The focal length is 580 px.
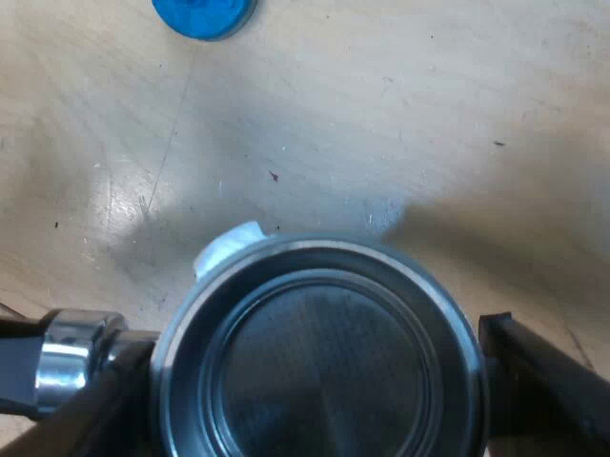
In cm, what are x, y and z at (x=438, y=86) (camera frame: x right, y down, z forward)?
(5.4, -6.6, 25.2)

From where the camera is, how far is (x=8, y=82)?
0.31 metres

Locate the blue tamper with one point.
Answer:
(203, 14)

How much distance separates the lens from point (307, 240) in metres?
0.10

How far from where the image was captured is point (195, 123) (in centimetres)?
28.3

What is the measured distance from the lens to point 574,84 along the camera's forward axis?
0.24 meters

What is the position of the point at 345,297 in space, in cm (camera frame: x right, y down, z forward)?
(0.6, 1.2, 11.5)

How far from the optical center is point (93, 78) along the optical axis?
0.30 metres

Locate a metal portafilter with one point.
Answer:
(229, 243)

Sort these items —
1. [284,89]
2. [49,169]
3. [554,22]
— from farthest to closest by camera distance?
[49,169]
[284,89]
[554,22]

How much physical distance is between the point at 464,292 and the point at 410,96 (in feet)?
0.29

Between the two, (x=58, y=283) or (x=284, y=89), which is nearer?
(x=284, y=89)

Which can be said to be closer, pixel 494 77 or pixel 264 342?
pixel 264 342

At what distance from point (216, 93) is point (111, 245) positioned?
3.74 inches

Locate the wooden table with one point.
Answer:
[381, 114]

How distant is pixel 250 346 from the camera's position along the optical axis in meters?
0.11

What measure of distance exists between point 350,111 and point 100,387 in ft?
0.66

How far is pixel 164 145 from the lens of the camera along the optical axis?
0.29m

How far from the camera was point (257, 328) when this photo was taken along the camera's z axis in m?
0.11

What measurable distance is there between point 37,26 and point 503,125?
23.7 cm
